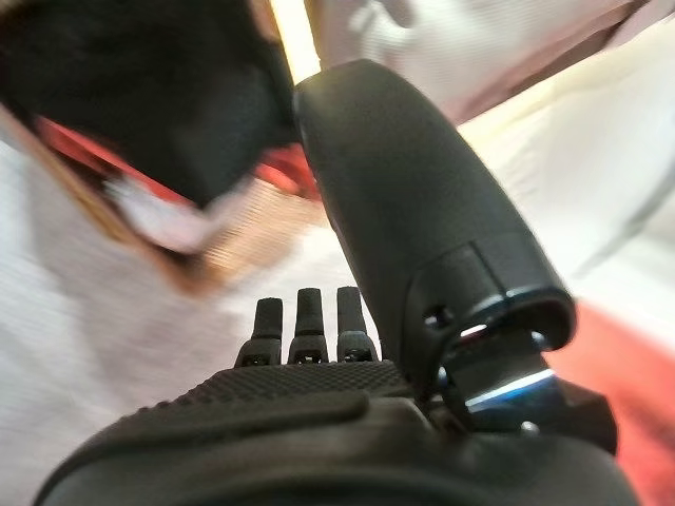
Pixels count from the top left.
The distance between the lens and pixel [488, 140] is 113.4 cm.
